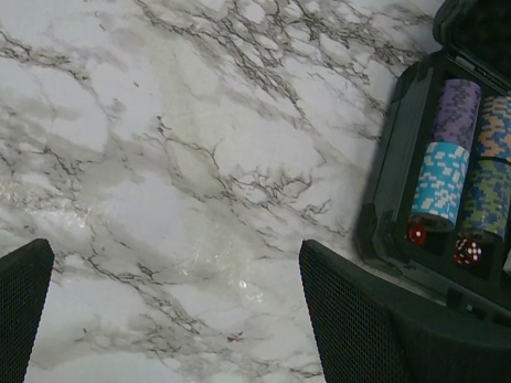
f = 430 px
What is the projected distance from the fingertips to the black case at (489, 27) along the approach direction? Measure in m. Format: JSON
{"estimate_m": 0.304}
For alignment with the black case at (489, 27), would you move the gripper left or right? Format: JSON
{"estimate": "right"}
